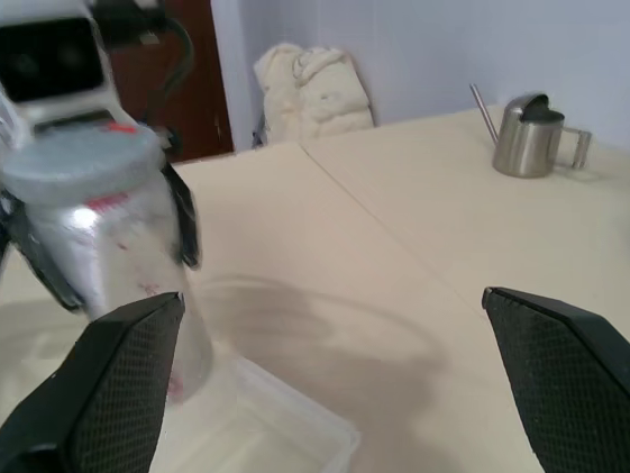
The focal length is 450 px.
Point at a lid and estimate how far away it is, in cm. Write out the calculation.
Location: (73, 165)
Endpoints: (4, 183), (159, 142)
Size in the image = sqrt((159 - 4)^2 + (183 - 142)^2) = 160 px
True size: about 5.4 cm
Distance = focal length * true size / size in the image = 450 * 5.4 / 160 = 15.2 cm
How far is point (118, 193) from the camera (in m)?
0.153
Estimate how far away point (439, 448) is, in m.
0.265
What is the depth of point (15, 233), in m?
0.164
